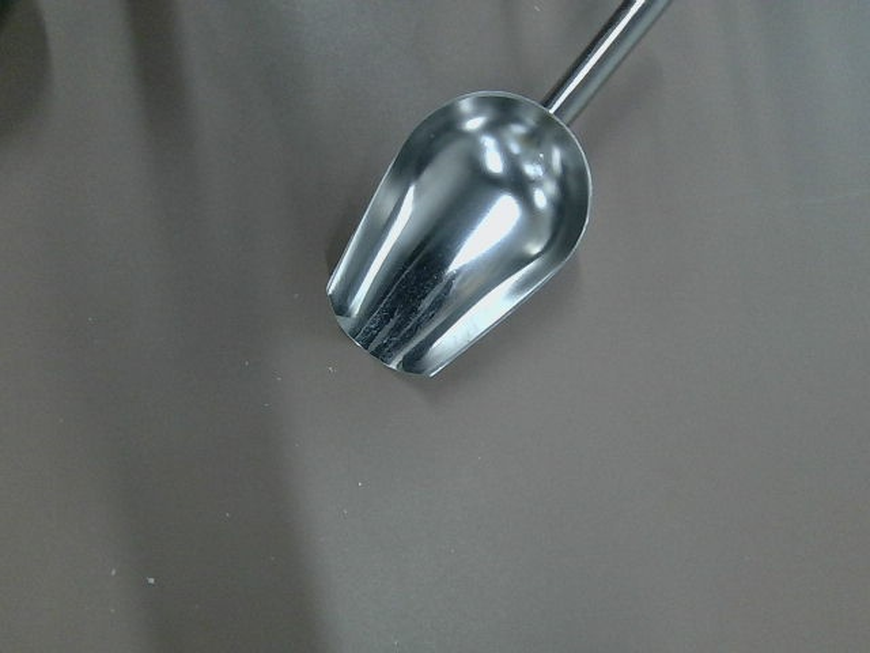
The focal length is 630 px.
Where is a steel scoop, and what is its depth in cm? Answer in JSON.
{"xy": [456, 231], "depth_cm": 31.6}
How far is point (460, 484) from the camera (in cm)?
33.7
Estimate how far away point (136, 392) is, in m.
0.325
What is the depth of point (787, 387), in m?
0.352
